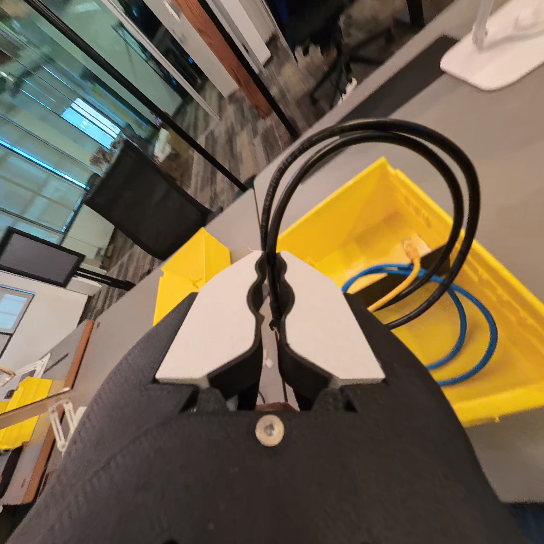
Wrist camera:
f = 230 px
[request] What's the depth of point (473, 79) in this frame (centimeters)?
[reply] 38.2
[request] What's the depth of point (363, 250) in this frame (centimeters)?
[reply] 39.0
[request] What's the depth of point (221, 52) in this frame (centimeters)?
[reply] 206.4
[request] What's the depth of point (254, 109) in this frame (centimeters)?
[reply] 287.2
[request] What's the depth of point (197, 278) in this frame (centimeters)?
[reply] 72.7
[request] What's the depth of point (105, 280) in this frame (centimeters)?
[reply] 150.1
